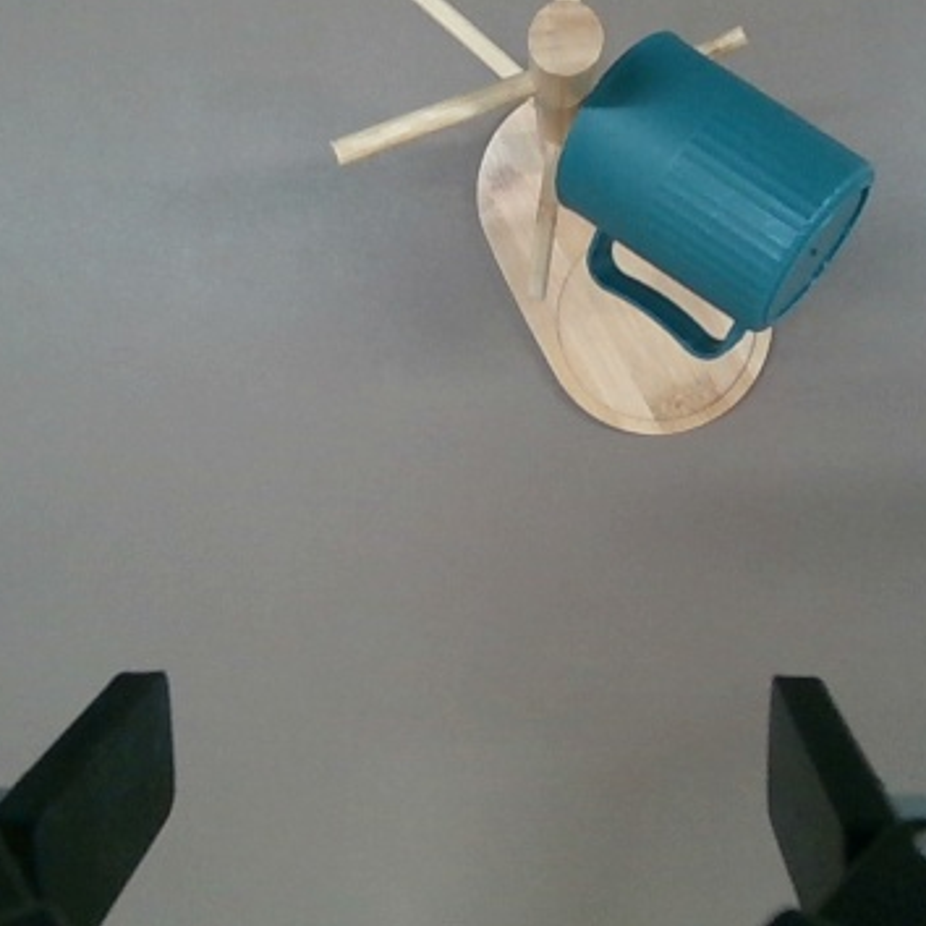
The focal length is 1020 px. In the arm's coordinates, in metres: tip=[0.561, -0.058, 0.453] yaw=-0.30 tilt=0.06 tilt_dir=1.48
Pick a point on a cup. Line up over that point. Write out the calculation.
Cup: at (691, 171)
Where the gripper would land: (527, 430)
Error right in the picture ≈ 0.066 m
Error up in the picture ≈ 0.120 m
Picture right, in the arm's axes = (cos(yaw), sin(yaw)) = (cos(-0.30), sin(-0.30)) = (0.955, -0.296)
Picture up, in the arm's axes = (-sin(yaw), cos(yaw)) = (0.296, 0.955)
Move = error right · picture right + error up · picture up = 0.066 · (0.955, -0.296) + 0.120 · (0.296, 0.955) = (0.099, 0.095) m
Goal = tip + move = (0.561, -0.058) + (0.099, 0.095) = (0.660, 0.037) m
Length of the move = √(0.099² + 0.095²) = 0.137 m
Already lined up (within 0.02 m)? 0.137 ≥ 0.02, so no
